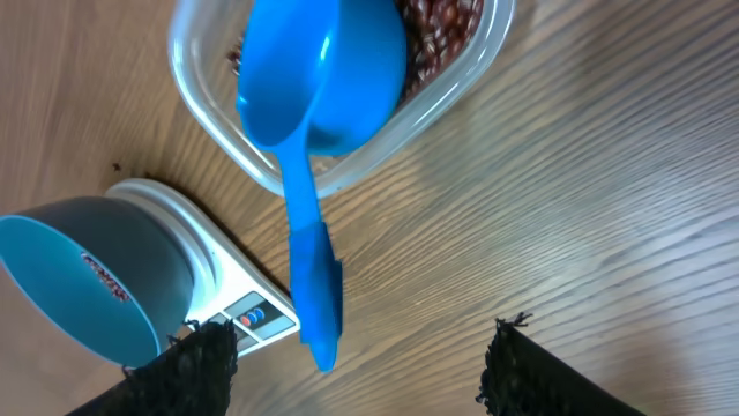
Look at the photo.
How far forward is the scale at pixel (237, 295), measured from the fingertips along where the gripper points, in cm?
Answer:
22.1 centimetres
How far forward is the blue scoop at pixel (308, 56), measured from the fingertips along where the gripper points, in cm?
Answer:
13.8 centimetres
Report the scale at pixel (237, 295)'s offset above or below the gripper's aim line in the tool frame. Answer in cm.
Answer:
15.8 centimetres down
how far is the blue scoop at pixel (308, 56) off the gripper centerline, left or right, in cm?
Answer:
3.1 centimetres to the left
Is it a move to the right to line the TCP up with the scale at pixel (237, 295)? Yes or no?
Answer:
No
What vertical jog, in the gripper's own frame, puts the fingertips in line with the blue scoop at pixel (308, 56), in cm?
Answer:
6.1 centimetres up
